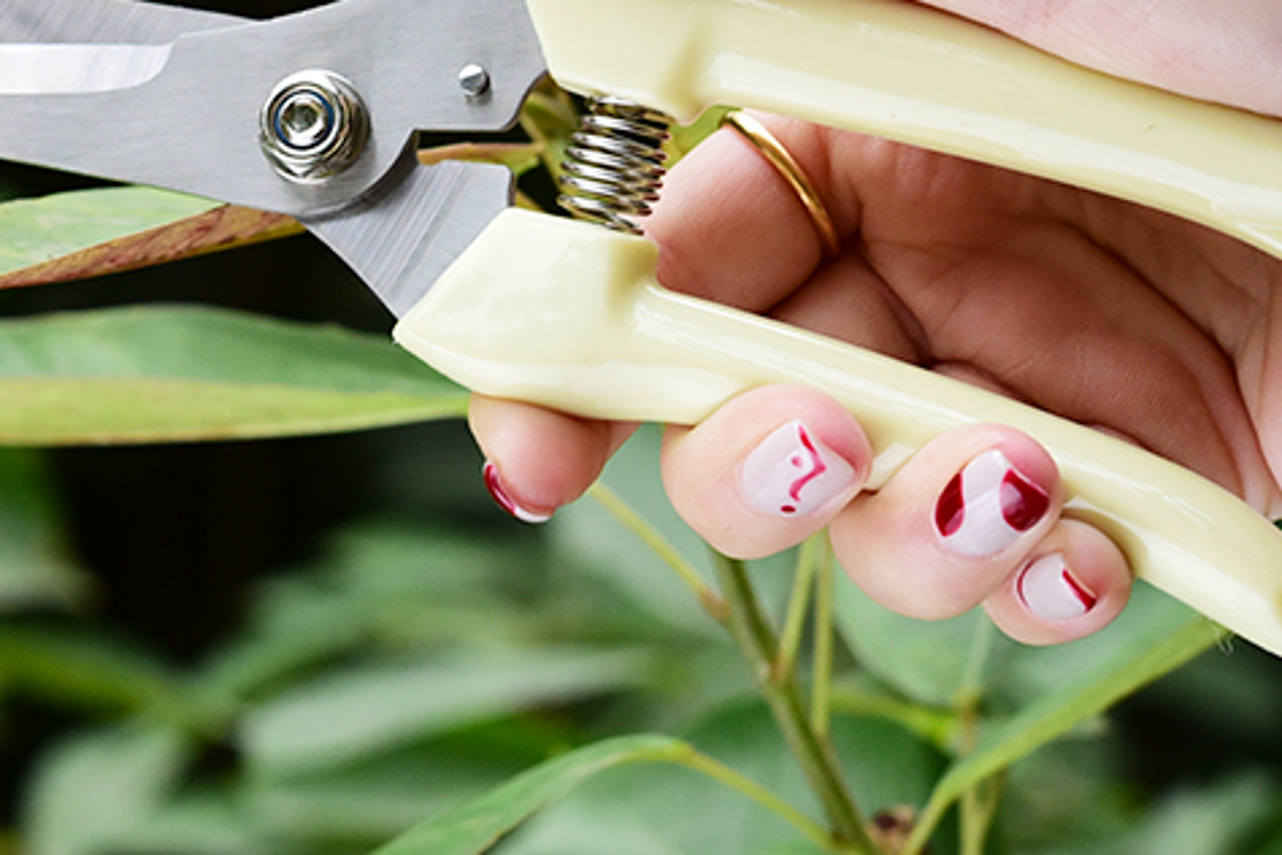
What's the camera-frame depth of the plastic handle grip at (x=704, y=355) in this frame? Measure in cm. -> 26.9 centimeters.
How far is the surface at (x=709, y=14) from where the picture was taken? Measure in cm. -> It's roughly 26.6 centimeters from the lens.
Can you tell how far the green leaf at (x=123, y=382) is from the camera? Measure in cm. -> 30.6 centimeters from the camera.
